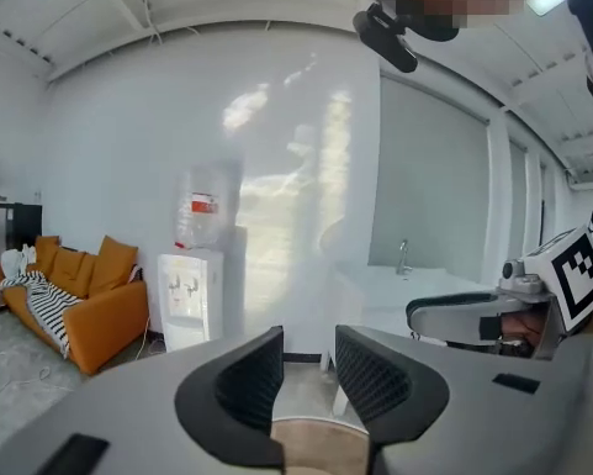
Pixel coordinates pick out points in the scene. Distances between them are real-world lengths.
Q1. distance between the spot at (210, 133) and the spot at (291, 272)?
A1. About 1.12 m.

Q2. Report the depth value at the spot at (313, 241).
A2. About 1.23 m.

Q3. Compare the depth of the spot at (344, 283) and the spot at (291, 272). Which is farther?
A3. The spot at (291, 272).

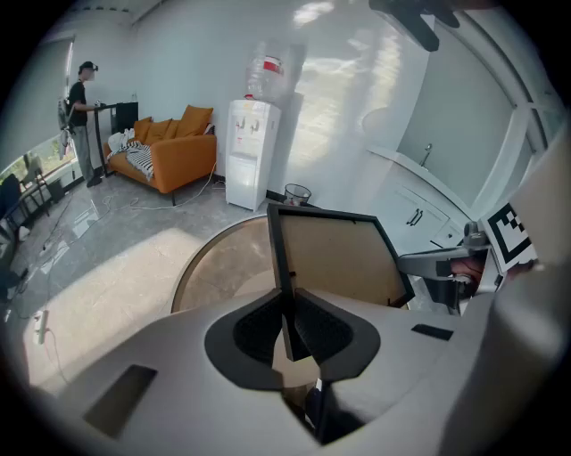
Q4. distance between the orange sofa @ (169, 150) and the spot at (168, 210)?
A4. About 0.49 m.

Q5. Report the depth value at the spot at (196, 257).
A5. About 0.28 m.

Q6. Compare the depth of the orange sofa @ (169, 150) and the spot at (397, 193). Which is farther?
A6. The orange sofa @ (169, 150).

